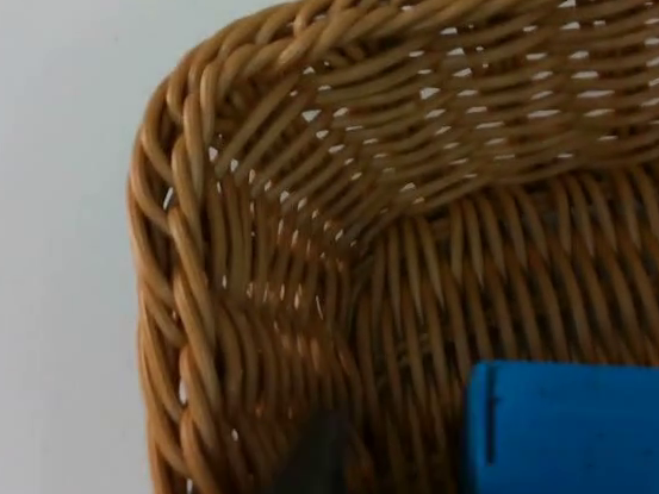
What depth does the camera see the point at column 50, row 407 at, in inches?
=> approx. 7.2 inches
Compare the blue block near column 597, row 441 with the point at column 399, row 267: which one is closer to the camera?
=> the blue block near column 597, row 441
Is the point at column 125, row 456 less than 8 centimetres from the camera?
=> no
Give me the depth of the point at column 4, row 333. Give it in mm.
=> approx. 190 millimetres
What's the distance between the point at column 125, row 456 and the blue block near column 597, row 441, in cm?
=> approx. 11.5 centimetres
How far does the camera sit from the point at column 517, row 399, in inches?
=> approx. 4.3 inches
